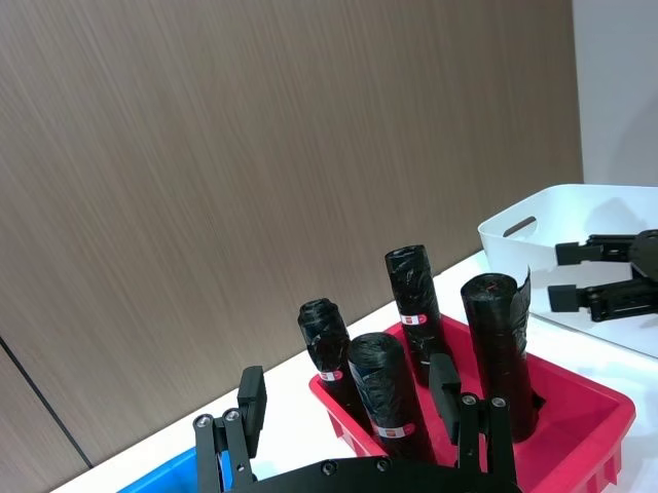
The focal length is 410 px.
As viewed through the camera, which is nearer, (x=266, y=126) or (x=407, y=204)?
(x=266, y=126)

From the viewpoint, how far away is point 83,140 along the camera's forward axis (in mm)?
452

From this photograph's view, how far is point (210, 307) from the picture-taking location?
553mm

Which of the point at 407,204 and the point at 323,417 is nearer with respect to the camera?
the point at 323,417

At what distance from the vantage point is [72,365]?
1.603 ft

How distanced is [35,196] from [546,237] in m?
0.694

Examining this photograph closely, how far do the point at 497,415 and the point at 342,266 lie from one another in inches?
18.91

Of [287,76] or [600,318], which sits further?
[287,76]

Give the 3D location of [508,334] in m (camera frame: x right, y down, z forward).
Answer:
(0.145, 0.076, 0.330)

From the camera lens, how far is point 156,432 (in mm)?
552

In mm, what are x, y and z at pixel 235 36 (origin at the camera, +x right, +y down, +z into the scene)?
(-118, -255, 501)

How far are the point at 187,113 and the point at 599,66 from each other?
28.62 inches

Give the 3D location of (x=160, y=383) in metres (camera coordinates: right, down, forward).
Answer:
(-0.229, 0.192, 0.542)

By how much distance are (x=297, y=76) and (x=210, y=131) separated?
0.462ft

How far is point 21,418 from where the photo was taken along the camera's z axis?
1.556ft

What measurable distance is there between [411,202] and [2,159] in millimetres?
539

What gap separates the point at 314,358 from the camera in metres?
0.400

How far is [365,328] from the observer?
2.108ft

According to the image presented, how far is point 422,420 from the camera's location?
328mm

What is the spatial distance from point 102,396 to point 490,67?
2.521ft

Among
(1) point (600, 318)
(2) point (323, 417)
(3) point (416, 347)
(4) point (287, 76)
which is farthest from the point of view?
(4) point (287, 76)

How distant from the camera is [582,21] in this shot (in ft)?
2.400

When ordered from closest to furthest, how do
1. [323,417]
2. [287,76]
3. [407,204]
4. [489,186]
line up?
[323,417] → [287,76] → [407,204] → [489,186]
